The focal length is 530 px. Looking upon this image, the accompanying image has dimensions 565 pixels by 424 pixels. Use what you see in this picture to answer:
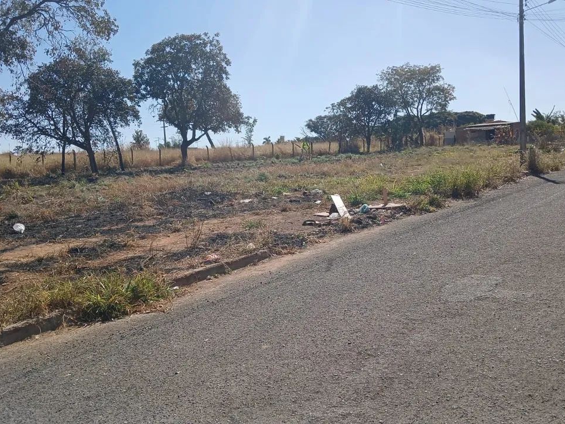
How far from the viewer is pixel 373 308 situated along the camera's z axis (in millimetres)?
5215

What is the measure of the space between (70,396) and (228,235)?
18.3 feet

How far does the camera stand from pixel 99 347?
15.5ft

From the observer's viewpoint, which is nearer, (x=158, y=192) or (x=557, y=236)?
(x=557, y=236)

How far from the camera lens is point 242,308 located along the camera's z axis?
218 inches

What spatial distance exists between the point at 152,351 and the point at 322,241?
5061 millimetres

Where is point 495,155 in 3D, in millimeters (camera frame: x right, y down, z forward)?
(11214, -2956, 27967)

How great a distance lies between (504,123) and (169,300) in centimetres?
6216

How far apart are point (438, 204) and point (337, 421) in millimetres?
9985

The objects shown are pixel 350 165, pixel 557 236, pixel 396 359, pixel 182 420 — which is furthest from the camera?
pixel 350 165

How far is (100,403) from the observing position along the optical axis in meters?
3.66

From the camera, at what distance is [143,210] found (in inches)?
491

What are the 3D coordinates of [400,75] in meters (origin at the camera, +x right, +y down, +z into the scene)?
(12.35, -14.28, 55.51)

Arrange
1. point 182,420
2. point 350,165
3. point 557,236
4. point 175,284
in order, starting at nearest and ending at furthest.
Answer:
point 182,420 < point 175,284 < point 557,236 < point 350,165

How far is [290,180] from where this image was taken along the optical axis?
19854mm

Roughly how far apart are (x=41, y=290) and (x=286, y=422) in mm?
3765

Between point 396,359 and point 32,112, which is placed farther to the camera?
point 32,112

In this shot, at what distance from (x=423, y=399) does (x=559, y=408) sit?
0.80m

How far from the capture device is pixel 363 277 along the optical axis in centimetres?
642

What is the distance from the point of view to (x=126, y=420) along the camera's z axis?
11.2 ft

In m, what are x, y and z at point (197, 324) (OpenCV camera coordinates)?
(-0.83, 1.10, 5.12)

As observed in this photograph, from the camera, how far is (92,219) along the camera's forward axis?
11900 millimetres
